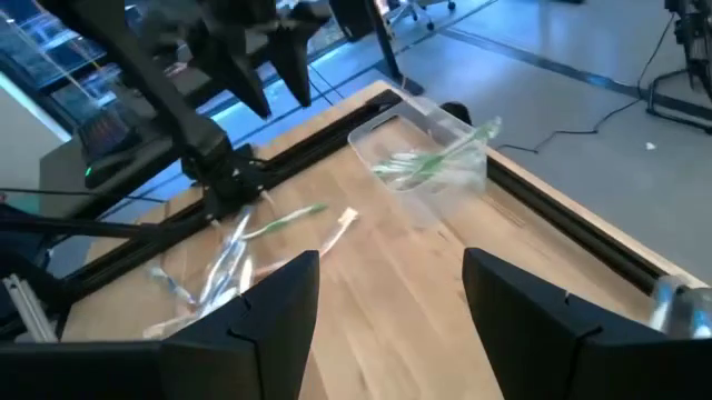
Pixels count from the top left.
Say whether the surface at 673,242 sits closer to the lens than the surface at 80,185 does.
no

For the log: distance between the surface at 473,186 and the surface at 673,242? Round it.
approx. 116 centimetres

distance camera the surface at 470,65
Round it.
approx. 256 centimetres

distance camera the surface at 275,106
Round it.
approx. 337 centimetres

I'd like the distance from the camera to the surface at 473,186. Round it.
approx. 49 centimetres

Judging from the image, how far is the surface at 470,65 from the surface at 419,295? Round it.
approx. 249 centimetres

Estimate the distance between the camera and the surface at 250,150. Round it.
approx. 80 centimetres

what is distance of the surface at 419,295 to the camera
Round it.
approx. 42 centimetres

